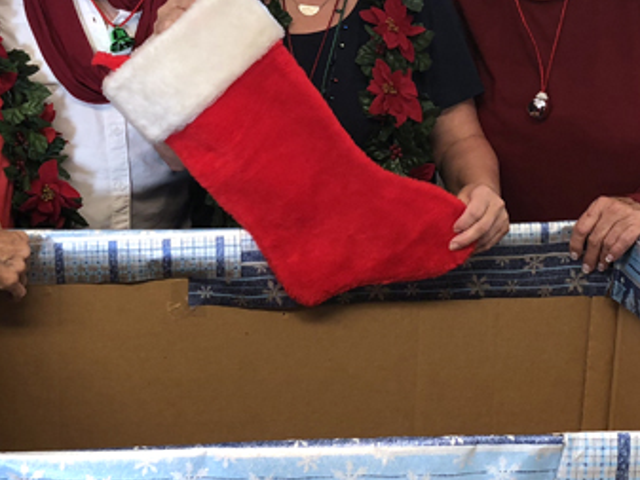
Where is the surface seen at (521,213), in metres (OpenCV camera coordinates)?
(0.29, -0.04, 1.59)

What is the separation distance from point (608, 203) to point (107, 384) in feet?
1.83

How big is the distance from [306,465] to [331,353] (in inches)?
17.6

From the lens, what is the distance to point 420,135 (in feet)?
4.93

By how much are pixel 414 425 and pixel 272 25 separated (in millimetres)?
454

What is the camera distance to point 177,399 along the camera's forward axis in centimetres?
114

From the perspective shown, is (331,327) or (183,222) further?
(183,222)

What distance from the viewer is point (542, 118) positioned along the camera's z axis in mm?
1529

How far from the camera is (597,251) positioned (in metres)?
1.16

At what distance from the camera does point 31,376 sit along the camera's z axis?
3.62 ft

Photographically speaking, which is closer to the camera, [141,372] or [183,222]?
[141,372]

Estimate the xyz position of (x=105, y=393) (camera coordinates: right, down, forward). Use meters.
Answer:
(-0.22, 0.16, 1.12)

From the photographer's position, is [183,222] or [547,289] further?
[183,222]

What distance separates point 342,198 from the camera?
3.57ft

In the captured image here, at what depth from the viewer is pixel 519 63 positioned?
61.6 inches

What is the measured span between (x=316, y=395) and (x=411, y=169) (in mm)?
441

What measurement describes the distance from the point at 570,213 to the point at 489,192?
0.45m

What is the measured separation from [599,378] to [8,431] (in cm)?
62

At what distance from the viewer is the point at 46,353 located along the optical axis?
43.4 inches

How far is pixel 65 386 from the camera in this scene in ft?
3.65

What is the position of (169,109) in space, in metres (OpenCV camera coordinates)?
(-0.14, -0.13, 1.03)
